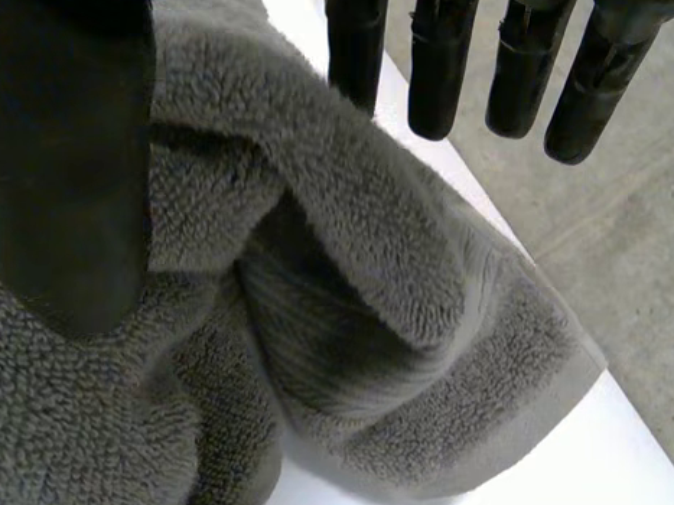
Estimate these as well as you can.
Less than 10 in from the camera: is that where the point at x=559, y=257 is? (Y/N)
N
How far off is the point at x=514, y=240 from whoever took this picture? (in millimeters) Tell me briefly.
The z-distance from the camera to the point at x=514, y=240 is 630 mm.
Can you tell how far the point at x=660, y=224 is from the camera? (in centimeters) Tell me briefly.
From the viewpoint of this photo, the point at x=660, y=224 is 54.5 cm away.
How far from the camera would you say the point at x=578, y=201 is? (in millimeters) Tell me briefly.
Along the camera's viewing axis, the point at x=578, y=201 is 600 mm out.
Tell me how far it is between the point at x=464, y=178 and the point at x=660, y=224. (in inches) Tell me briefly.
The point at x=464, y=178 and the point at x=660, y=224 sit about 8.2 in from each other.
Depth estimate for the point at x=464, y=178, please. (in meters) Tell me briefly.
In camera coordinates, the point at x=464, y=178 has a depth of 0.652 m.
